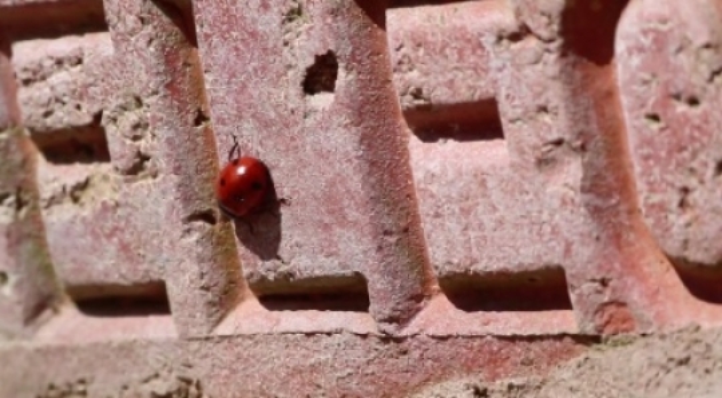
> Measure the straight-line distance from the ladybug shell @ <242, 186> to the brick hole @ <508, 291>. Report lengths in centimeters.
2.9cm
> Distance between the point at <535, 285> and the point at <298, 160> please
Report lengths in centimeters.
2.8cm
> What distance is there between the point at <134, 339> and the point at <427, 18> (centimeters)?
5.4cm
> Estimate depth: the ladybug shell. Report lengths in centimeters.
21.5cm
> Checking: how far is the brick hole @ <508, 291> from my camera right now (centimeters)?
20.9cm
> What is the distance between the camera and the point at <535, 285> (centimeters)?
20.6cm
